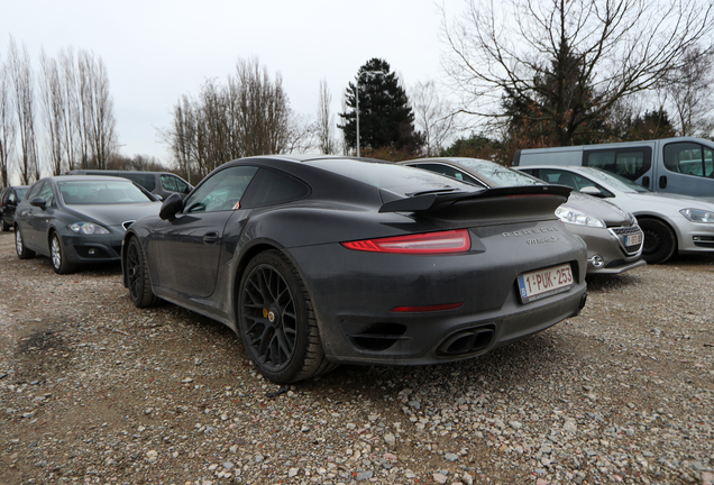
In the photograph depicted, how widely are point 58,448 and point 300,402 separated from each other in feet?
3.50

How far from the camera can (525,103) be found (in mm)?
15789

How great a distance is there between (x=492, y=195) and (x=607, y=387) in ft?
4.11

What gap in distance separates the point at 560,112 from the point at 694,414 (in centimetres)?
1440

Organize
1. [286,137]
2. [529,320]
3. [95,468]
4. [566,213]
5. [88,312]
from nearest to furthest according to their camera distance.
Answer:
[95,468] → [529,320] → [88,312] → [566,213] → [286,137]

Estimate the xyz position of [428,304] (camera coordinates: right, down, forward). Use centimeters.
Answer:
(31, 27, 206)

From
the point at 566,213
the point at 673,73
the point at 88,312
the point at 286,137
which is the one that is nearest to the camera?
the point at 88,312

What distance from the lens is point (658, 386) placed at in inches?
99.9

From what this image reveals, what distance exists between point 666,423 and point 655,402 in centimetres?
22

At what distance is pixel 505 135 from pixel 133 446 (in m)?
16.3

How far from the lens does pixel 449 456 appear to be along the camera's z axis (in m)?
1.95

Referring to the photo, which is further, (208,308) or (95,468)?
(208,308)

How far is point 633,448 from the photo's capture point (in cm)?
197

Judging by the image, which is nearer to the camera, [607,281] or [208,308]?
[208,308]

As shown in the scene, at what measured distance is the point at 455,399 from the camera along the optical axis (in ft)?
7.97

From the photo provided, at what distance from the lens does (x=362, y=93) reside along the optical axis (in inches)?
1724

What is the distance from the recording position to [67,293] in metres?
5.04

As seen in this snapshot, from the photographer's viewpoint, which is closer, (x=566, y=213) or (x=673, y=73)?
(x=566, y=213)

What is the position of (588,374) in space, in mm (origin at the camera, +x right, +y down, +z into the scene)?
(1311, 746, 2703)

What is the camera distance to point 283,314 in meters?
2.52

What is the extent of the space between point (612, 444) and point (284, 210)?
1.87m

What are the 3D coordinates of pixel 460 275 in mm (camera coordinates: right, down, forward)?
(454, 145, 2088)

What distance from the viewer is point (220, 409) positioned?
2.39 m
